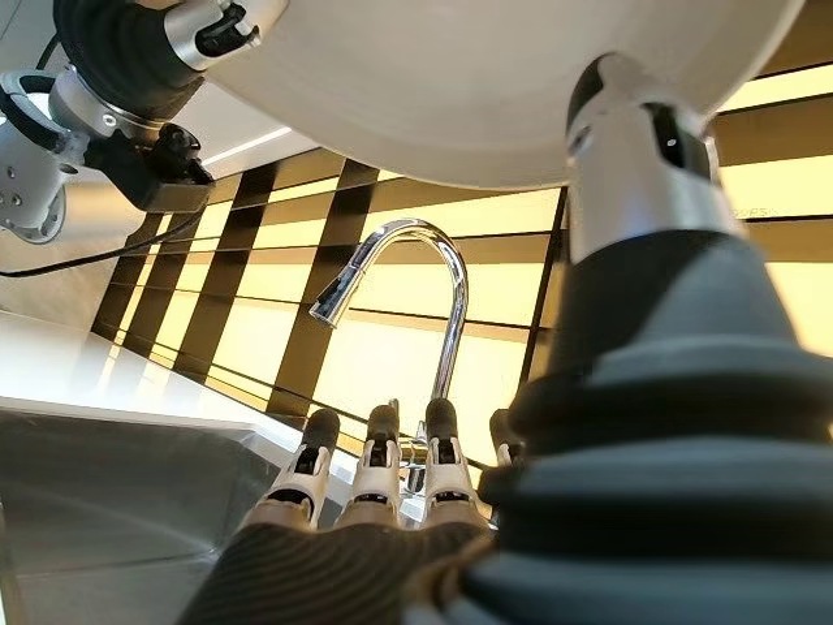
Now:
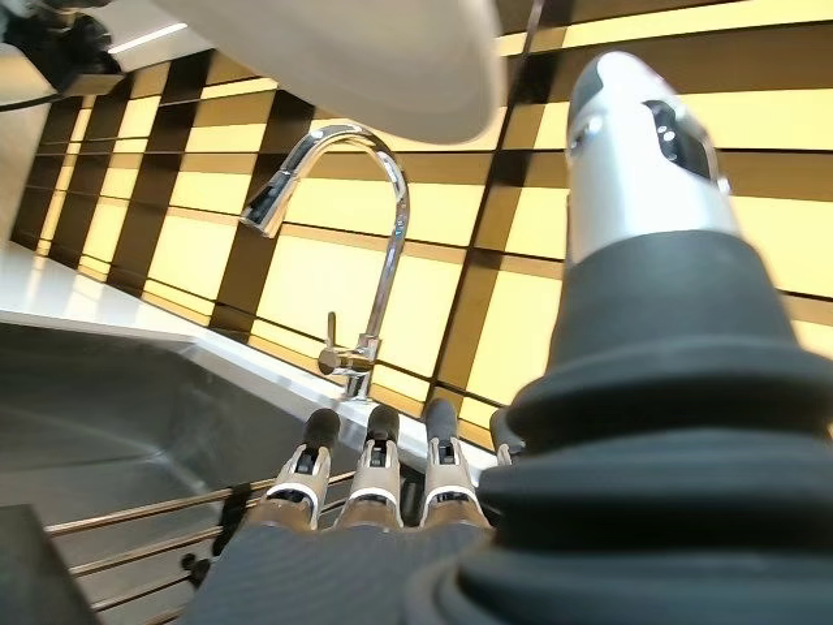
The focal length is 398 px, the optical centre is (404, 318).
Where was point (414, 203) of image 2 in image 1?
[474, 285]
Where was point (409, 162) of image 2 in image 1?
[469, 246]
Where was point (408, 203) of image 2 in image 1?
[466, 286]
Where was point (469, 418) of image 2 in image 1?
hidden
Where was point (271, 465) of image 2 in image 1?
hidden
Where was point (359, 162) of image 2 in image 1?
[414, 248]
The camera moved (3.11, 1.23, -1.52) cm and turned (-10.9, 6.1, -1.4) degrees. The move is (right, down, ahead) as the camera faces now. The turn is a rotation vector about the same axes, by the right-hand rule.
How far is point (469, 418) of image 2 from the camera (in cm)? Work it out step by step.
In image 1: hidden, so can't triangulate
Depth ≈ 57.4 cm
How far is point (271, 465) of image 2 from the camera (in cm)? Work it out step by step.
In image 1: hidden, so can't triangulate
Depth ≈ 56.9 cm
